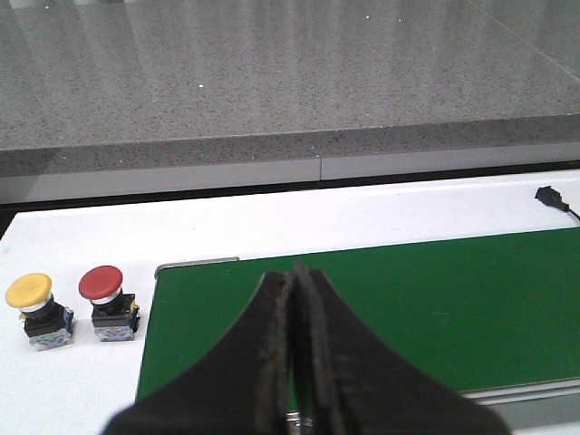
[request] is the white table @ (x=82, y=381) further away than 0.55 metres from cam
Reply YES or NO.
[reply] NO
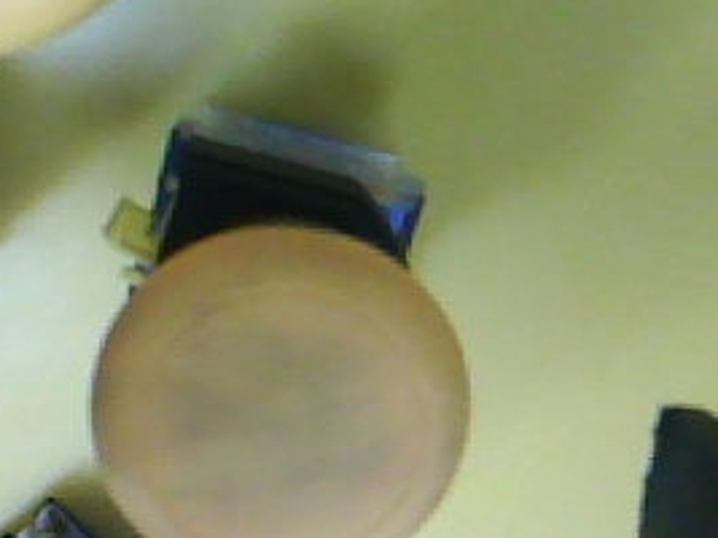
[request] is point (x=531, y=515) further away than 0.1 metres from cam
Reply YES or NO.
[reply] YES
